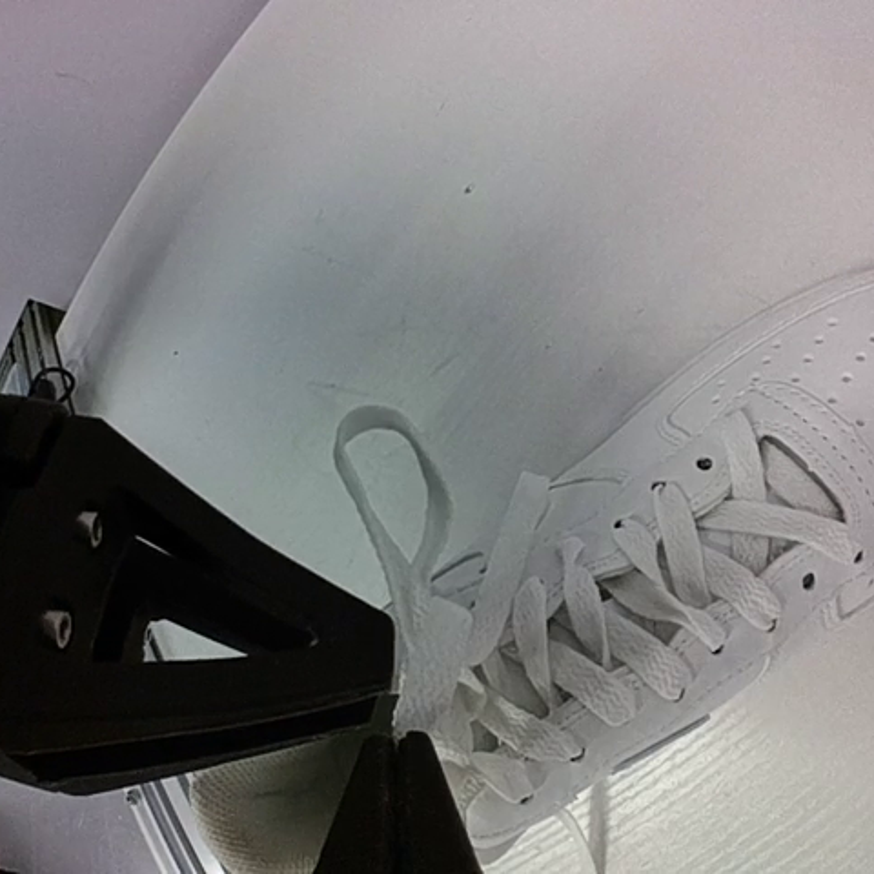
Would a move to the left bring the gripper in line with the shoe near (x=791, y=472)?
No
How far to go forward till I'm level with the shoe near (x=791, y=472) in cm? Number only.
5.0
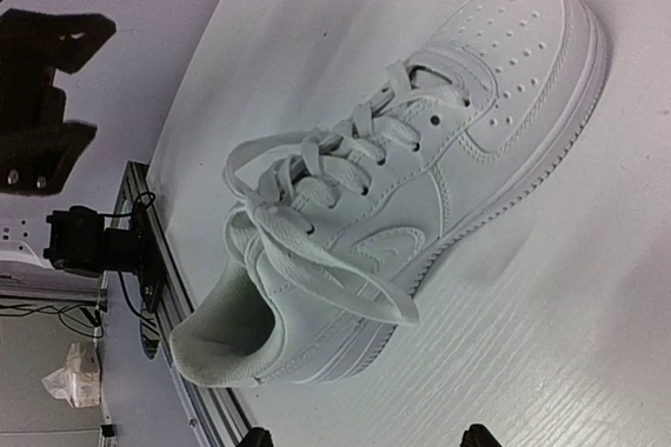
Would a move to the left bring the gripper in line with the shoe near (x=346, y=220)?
Yes
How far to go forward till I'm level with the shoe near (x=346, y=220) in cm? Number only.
8.1
